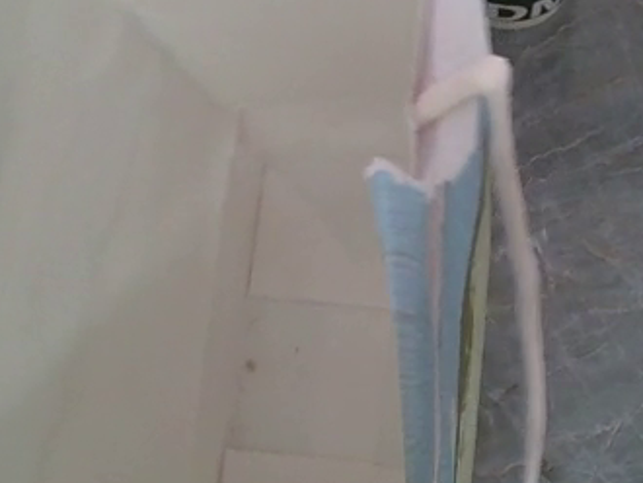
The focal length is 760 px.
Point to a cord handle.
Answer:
(530, 312)

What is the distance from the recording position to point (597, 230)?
34.0 centimetres

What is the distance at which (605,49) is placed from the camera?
356 mm

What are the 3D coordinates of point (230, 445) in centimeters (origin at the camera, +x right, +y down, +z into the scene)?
(-3.2, 7.3, 27.6)

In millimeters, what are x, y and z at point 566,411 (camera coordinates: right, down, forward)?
(109, 76, 327)

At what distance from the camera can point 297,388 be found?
283mm

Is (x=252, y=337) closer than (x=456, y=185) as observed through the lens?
No

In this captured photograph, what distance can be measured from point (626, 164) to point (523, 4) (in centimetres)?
8.8

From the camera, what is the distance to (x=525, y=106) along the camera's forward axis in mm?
359

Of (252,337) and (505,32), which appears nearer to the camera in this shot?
(252,337)

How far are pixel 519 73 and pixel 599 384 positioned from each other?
0.153 meters

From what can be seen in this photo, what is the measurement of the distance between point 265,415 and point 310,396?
0.69 inches

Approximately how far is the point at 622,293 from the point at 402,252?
0.279 metres

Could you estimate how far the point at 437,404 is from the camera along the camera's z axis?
0.274 ft

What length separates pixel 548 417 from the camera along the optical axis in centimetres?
32.8

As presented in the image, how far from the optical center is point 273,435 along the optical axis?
0.913 feet

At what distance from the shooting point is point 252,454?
0.276 metres

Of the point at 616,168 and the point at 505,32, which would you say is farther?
the point at 505,32
